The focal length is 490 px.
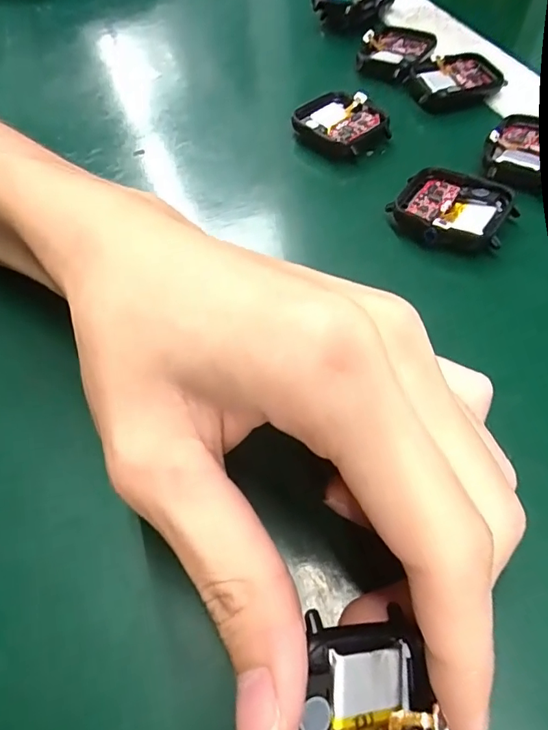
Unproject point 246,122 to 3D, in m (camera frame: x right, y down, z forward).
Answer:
(-0.039, -0.340, 0.693)

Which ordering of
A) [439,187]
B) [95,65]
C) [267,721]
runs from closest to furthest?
[267,721]
[439,187]
[95,65]

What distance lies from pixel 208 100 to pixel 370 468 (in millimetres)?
661

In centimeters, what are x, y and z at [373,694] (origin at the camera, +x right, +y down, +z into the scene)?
(2.2, 7.2, 10.9)

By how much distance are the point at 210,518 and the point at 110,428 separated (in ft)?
0.105

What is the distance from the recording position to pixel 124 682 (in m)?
0.130

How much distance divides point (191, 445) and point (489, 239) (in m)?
0.150

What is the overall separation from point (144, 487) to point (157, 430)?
0.042ft

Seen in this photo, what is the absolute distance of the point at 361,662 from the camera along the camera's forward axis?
0.356 ft

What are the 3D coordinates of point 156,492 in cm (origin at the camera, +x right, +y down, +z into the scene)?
(-2.6, 2.8, 11.0)

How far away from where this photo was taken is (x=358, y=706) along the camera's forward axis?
107 mm

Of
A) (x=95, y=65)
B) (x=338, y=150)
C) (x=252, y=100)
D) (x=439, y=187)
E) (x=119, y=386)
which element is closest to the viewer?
(x=119, y=386)

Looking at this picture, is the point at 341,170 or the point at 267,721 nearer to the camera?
the point at 267,721

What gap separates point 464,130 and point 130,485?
0.823 ft

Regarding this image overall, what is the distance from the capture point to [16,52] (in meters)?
0.363

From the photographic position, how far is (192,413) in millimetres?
116

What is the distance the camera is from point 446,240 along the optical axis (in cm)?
20.1

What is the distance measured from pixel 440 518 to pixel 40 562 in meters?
0.125

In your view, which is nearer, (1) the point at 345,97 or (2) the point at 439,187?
(2) the point at 439,187

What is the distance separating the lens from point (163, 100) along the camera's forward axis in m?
0.619

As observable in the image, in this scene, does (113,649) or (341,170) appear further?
(341,170)

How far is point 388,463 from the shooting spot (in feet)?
0.303

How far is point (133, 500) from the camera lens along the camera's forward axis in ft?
0.366
